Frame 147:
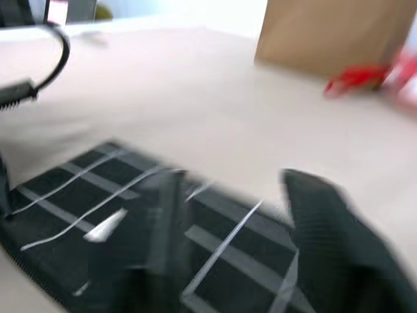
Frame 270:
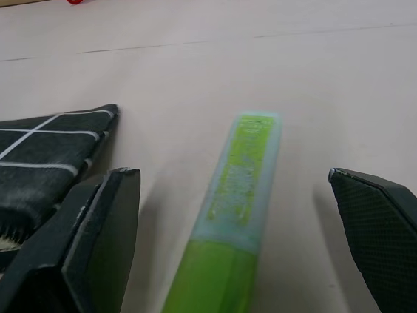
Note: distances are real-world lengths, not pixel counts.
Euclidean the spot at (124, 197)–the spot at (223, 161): 2 in
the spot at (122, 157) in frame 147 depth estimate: 10 in
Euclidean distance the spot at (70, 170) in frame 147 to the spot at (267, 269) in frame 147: 6 in
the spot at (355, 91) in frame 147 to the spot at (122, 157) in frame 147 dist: 15 in
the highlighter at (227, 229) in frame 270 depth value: 4 in
